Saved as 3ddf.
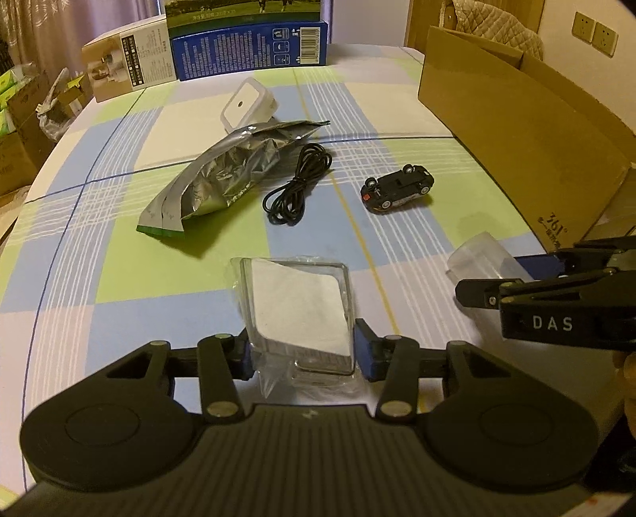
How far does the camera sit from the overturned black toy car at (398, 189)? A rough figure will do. 25 centimeters
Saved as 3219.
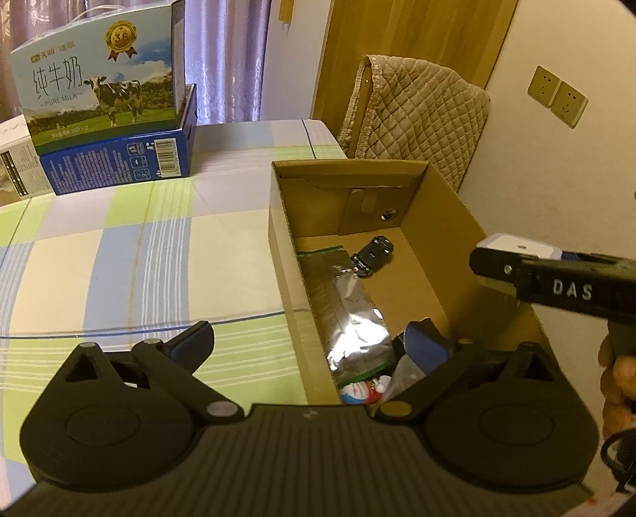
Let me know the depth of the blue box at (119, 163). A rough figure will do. 41 centimeters
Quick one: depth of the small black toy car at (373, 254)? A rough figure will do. 39 centimeters
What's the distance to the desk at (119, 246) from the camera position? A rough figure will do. 37 centimeters
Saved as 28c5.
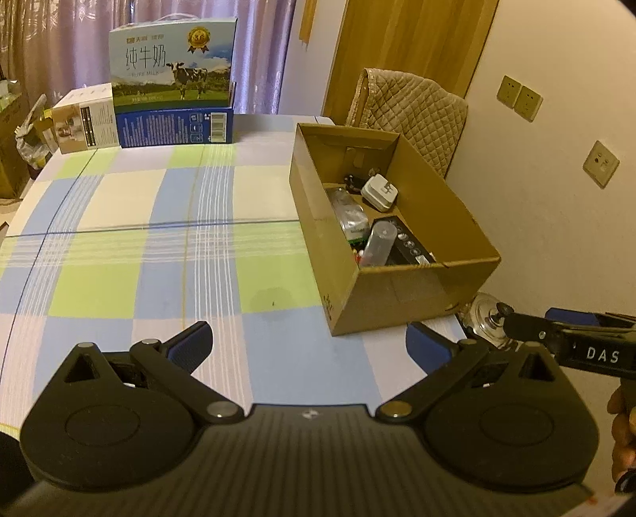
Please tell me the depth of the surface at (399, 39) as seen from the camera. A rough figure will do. 69 centimeters
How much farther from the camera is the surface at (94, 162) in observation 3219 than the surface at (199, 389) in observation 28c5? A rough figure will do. 32 centimeters
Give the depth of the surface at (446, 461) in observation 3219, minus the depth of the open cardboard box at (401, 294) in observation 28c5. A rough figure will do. -29 centimeters
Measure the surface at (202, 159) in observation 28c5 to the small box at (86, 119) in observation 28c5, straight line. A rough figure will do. 33 centimeters
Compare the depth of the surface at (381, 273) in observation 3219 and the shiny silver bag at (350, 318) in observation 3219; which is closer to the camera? the shiny silver bag at (350, 318) in observation 3219
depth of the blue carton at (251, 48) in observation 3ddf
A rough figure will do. 44 centimeters
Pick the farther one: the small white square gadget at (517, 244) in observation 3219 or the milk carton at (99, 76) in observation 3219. the milk carton
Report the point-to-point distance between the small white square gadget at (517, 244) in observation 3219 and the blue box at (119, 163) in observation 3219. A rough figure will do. 54 centimeters
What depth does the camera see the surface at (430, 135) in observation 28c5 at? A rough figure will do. 90 centimeters
